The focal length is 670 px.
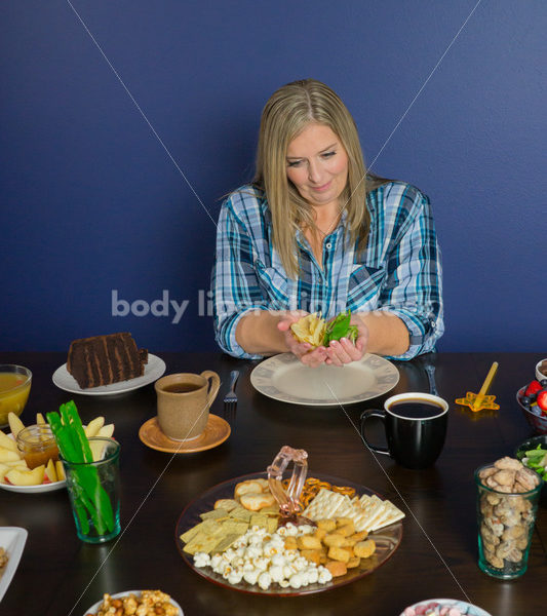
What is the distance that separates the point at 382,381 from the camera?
5.09 ft

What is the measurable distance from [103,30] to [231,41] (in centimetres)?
49

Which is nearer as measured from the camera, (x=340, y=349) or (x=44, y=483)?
(x=44, y=483)

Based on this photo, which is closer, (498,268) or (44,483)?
(44,483)

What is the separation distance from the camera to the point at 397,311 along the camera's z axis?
1917mm

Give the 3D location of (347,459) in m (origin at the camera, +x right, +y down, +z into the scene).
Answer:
(0.13, 0.28, 1.22)

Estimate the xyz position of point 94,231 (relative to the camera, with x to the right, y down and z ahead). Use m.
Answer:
(-0.75, -0.32, 2.81)

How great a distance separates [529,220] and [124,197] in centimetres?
162

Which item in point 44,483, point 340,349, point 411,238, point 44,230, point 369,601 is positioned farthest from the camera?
point 44,230

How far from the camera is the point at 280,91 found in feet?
6.40

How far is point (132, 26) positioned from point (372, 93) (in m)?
0.93

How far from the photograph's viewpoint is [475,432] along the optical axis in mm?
1311

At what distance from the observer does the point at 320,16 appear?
2.46 m

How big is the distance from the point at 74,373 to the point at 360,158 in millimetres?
1068

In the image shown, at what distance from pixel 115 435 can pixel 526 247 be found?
76.3 inches

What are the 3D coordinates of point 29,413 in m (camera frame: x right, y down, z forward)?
(-0.53, 0.23, 1.47)

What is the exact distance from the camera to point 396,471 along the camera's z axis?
1175 mm

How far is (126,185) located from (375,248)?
3.83 feet

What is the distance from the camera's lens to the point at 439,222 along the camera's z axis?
266 centimetres

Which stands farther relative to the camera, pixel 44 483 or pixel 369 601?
pixel 44 483

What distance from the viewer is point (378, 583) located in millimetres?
905

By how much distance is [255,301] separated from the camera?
2.10 m

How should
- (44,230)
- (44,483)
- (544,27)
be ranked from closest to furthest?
(44,483)
(544,27)
(44,230)
